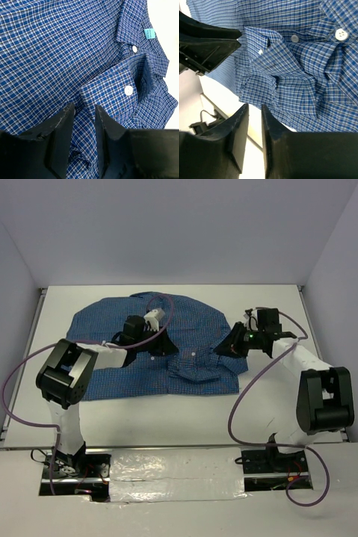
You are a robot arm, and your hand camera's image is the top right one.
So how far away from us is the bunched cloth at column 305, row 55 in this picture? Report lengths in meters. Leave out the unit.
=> 0.191
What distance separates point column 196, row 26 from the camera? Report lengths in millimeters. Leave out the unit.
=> 253
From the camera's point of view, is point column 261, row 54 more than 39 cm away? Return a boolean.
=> False
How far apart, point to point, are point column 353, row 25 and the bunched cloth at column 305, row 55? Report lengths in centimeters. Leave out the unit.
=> 6.0
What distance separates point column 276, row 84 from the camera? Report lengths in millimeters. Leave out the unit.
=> 258
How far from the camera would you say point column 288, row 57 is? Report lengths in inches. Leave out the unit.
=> 7.6
